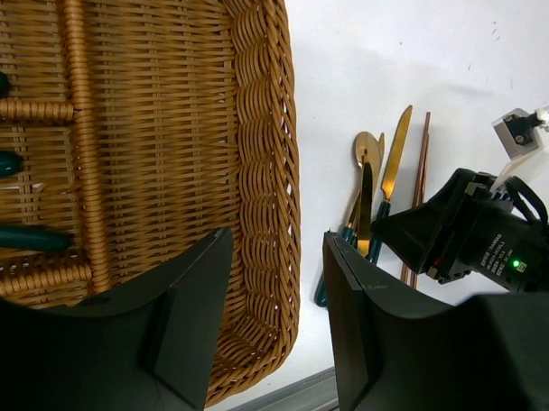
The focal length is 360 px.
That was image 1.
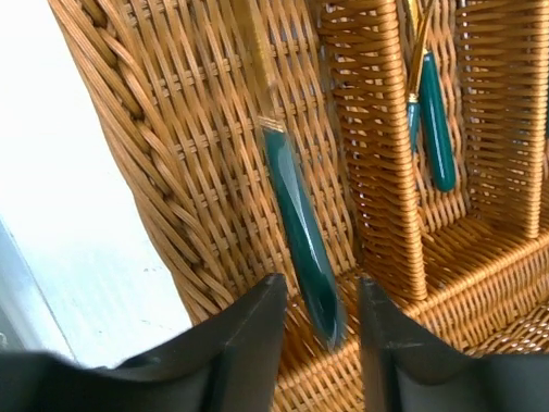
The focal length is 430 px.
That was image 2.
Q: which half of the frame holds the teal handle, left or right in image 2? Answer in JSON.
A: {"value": "right"}
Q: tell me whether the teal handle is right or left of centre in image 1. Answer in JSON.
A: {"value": "left"}
